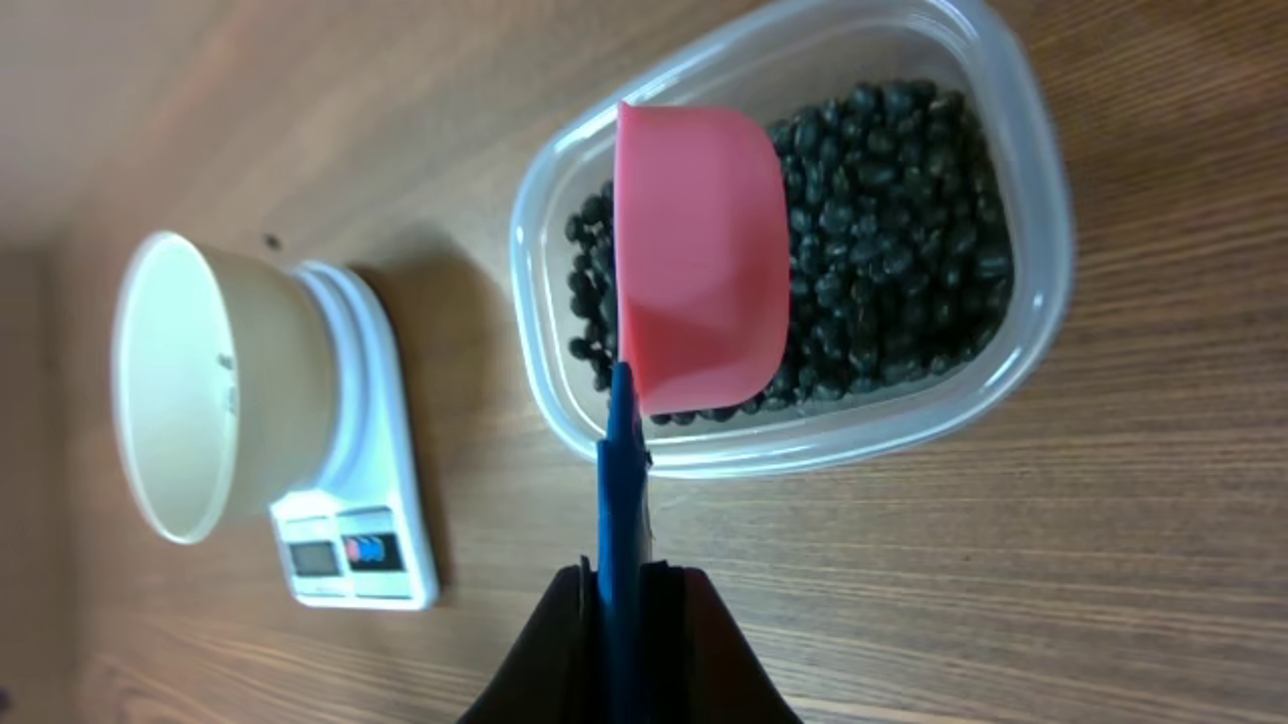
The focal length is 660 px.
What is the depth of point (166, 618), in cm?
66.1
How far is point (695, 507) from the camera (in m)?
0.275
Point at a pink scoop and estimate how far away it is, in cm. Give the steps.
Pixel: (699, 204)
Endpoints: (616, 258), (787, 258)
Size in pixels = 787 - 616 = 171 px
Actual size ~ 3.4 cm
Distance from the camera = focal length * actual size / size in pixels = 660 * 3.4 / 171 = 13.1 cm
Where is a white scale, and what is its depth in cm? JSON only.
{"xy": [355, 552], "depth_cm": 39.9}
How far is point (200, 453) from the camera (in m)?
0.411
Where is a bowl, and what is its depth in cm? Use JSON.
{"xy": [789, 57], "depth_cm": 17.9}
